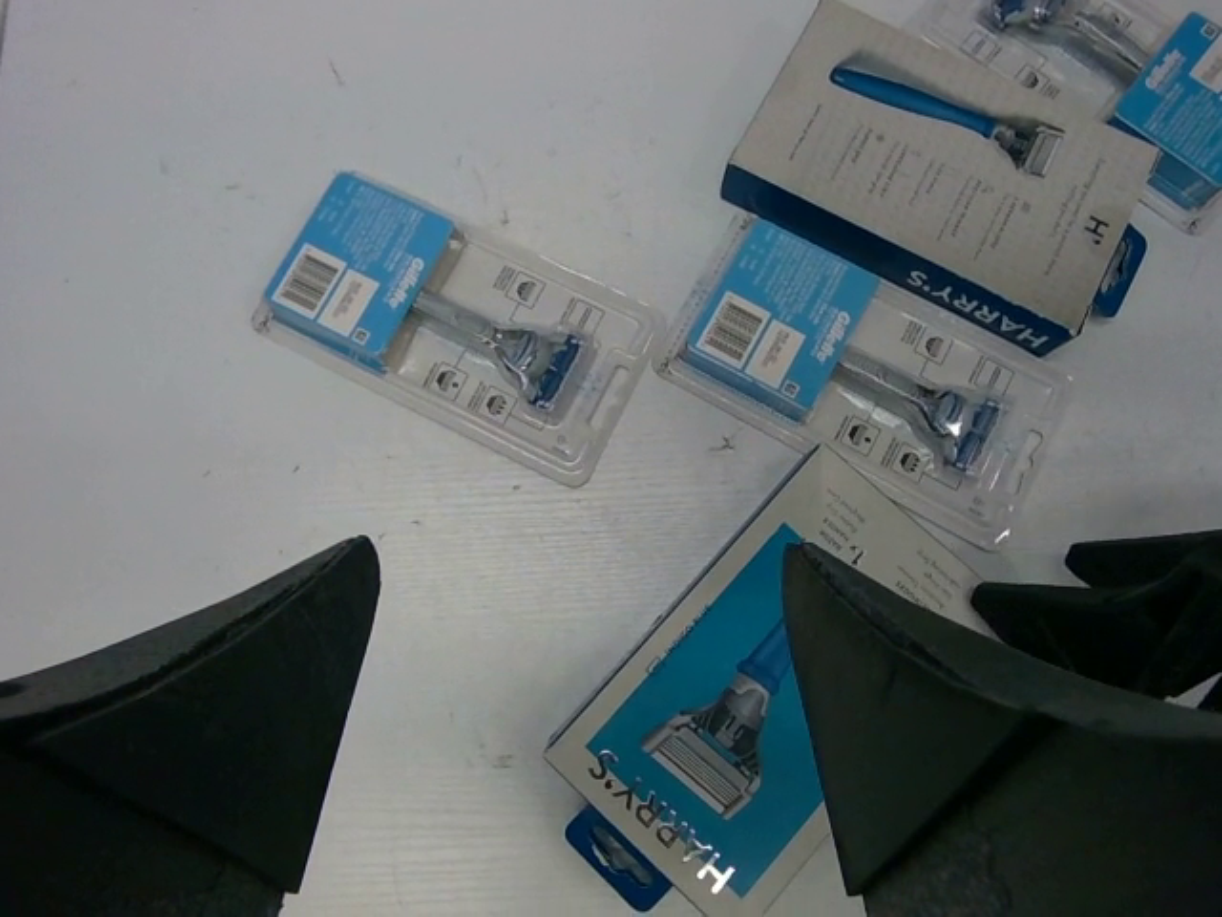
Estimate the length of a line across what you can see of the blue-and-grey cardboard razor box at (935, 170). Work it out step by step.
Real size ≈ 21.0 cm
Opposite edges: (772, 88), (1135, 270)
Apparent size = √((1135 - 772)² + (270 - 88)²) = 406 px
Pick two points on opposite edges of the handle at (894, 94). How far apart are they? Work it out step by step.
Real size ≈ 8.6 cm
Opposite edges: (830, 73), (993, 127)
Apparent size = √((993 - 830)² + (127 - 73)²) = 172 px
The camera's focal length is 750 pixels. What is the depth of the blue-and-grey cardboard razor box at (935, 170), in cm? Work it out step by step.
Distance = focal length × real size / apparent size = 750 × 21.0 / 406 = 38.8 cm
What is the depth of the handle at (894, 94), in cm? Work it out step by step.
Distance = focal length × real size / apparent size = 750 × 8.6 / 172 = 37.5 cm
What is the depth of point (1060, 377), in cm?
38.3
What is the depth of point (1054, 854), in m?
0.061
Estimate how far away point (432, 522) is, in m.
0.370
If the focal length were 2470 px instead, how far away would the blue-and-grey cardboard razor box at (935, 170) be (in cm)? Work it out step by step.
Distance = focal length × real size / apparent size = 2470 × 21.0 / 406 = 127.8 cm
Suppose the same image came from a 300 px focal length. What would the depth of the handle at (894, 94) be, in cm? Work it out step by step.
Distance = focal length × real size / apparent size = 300 × 8.6 / 172 = 15.0 cm
